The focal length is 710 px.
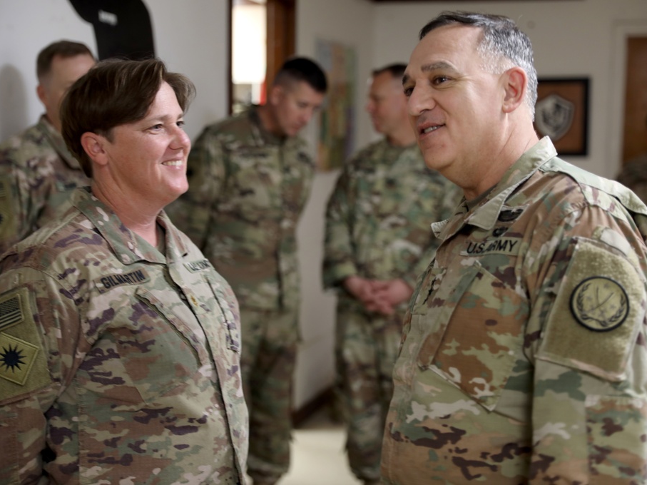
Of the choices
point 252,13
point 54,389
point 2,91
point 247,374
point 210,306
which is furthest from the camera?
point 252,13

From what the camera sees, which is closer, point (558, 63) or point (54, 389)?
point (54, 389)

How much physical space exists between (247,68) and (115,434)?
287 centimetres

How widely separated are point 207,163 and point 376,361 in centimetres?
116

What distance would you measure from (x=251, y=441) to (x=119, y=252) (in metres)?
1.98

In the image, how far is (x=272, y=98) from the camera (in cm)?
313

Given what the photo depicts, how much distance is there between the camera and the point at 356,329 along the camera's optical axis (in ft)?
10.7

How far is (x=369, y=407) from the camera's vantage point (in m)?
3.25

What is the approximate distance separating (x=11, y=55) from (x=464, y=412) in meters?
1.91

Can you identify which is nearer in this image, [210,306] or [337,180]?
[210,306]

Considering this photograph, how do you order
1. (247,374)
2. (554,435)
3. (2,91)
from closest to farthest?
(554,435) < (2,91) < (247,374)

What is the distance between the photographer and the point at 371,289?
317 centimetres

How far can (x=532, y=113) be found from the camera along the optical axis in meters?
1.41

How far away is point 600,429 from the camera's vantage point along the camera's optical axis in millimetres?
1085

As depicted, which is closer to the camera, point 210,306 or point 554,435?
point 554,435

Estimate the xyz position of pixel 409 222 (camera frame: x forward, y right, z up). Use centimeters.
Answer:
(322, 39, 9)

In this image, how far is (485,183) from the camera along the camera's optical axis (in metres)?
1.41

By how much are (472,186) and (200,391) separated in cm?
71

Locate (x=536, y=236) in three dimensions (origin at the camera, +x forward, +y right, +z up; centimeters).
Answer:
(118, 35, 1)

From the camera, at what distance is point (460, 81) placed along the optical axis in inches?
52.9

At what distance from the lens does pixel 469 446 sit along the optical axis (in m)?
1.23

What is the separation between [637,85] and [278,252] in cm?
367

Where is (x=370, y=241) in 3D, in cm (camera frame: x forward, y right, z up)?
(325, 22, 0)
